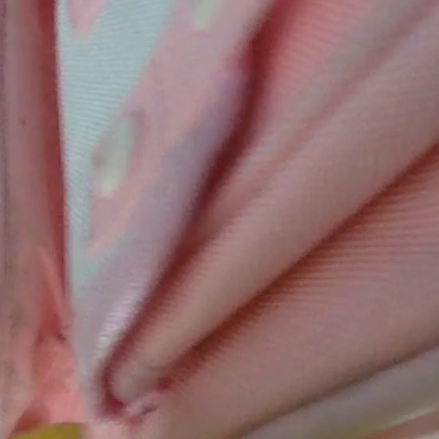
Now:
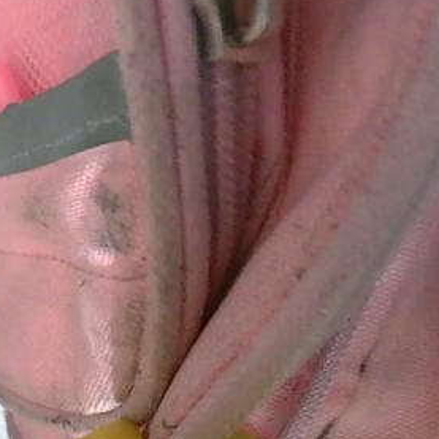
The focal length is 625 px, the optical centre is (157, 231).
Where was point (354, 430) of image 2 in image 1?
out of view
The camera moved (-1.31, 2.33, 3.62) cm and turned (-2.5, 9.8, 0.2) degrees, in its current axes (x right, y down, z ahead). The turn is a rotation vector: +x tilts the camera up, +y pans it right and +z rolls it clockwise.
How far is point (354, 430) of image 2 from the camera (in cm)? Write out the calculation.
In image 1: out of view, so can't triangulate
Depth: about 12.6 cm
